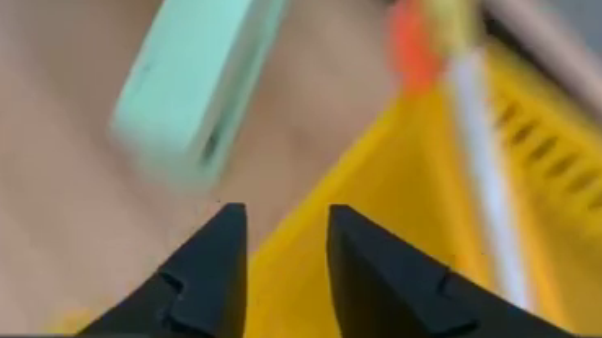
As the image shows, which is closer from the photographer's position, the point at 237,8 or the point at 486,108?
the point at 486,108

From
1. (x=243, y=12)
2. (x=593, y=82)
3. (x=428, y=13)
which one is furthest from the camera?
(x=593, y=82)

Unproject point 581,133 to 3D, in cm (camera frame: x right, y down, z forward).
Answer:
(8.3, -1.1, 16.7)

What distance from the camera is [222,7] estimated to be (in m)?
0.163

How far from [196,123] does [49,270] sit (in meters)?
0.098

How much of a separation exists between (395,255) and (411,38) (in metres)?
0.074

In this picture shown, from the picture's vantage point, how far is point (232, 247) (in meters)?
0.084

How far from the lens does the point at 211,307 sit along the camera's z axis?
2.56 inches

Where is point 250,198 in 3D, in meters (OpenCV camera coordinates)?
(-0.020, 0.011, 0.203)

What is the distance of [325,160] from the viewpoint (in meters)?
0.204

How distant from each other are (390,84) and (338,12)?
0.117 ft

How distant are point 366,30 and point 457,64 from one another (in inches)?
3.15

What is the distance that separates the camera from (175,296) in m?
0.067

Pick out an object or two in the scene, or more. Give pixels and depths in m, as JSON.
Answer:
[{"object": "pencil", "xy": [470, 131], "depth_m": 0.142}]

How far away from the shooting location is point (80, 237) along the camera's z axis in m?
0.203

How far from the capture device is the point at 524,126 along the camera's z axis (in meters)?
0.174

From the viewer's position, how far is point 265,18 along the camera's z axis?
0.599 ft
